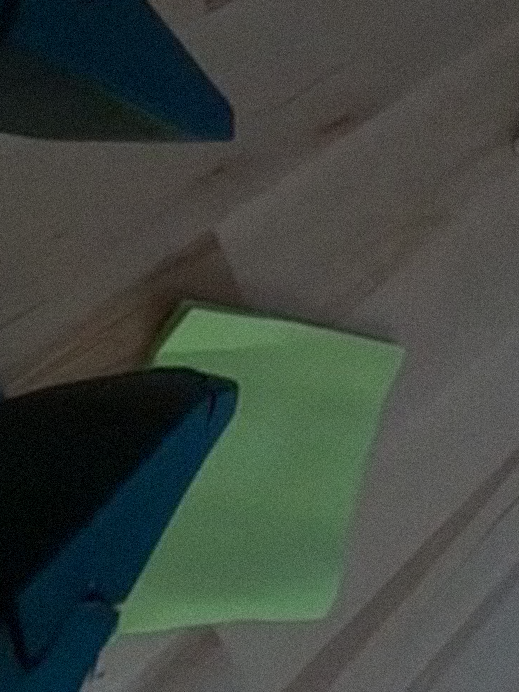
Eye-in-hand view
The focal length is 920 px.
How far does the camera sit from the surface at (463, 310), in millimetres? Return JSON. {"result_mm": 271}
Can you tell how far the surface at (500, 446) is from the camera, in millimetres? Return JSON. {"result_mm": 304}
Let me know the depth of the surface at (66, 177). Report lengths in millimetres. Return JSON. {"result_mm": 186}
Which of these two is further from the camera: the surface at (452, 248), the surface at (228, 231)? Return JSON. {"result": "surface at (452, 248)"}
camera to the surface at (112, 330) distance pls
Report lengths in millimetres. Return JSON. {"result_mm": 205}
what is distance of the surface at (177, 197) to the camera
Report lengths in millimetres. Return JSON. {"result_mm": 203}
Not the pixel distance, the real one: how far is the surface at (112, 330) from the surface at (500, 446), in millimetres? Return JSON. {"result_mm": 152}
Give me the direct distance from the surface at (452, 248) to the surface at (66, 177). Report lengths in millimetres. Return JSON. {"result_mm": 119}
